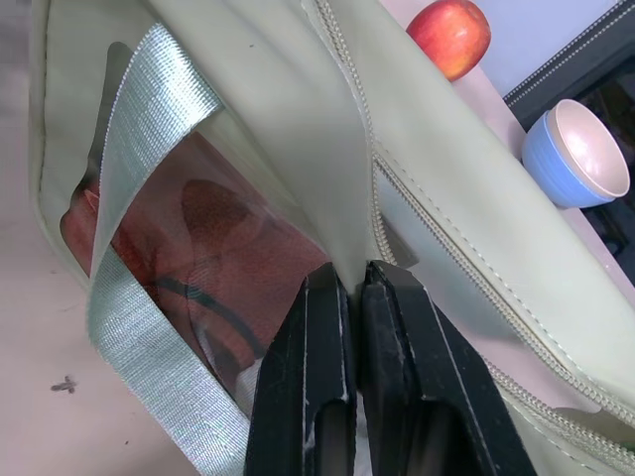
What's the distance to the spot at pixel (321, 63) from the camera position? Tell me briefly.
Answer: Approximately 85mm.
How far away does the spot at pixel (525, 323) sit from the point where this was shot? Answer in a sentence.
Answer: The depth is 103mm.
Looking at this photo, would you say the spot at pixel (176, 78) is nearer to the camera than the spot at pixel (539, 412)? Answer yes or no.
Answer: yes
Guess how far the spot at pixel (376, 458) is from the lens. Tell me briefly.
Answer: 66mm.
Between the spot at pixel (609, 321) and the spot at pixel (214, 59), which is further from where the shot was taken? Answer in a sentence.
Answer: The spot at pixel (609, 321) is farther.
